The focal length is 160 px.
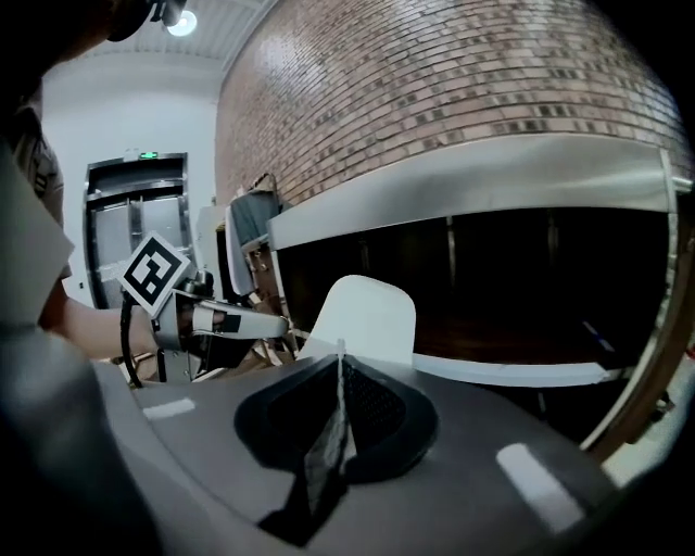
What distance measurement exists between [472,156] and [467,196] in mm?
45

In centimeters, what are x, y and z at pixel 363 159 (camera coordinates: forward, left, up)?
(70.7, -8.7, 56.4)

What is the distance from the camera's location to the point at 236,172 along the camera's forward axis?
1666 mm

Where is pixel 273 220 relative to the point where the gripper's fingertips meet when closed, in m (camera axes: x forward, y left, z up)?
(0.267, 0.170, 0.184)

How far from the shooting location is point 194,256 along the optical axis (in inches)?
90.29

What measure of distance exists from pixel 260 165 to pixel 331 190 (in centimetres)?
156.0

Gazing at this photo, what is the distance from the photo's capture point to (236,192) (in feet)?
5.735

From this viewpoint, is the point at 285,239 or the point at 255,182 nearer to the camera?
the point at 285,239

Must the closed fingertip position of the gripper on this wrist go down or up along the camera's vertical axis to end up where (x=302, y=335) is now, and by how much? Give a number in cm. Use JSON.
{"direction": "down", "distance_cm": 10.7}

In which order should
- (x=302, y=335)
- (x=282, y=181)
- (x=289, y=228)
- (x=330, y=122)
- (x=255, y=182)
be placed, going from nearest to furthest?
(x=289, y=228) → (x=302, y=335) → (x=330, y=122) → (x=255, y=182) → (x=282, y=181)

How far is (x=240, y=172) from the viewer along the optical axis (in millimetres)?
1578

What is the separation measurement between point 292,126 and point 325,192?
47.26 inches

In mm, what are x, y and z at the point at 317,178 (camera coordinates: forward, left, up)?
(909, 168, 581)

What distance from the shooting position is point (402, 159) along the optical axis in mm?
603

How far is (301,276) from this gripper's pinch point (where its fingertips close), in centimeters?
35.0

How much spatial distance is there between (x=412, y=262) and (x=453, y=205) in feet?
1.582

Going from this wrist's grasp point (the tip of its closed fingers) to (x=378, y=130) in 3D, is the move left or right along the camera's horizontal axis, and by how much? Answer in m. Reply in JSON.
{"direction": "right", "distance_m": 0.162}

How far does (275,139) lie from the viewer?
3.511 feet

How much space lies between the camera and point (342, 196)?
0.797 feet

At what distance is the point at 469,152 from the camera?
12.9 centimetres

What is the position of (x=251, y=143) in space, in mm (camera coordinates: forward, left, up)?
(1316, 984, 1370)

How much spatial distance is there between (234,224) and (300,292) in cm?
63.8

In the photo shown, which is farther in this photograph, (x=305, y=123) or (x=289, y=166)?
(x=289, y=166)

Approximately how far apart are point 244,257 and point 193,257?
2643 millimetres

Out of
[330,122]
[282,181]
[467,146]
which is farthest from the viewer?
[282,181]

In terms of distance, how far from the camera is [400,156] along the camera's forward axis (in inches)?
23.80
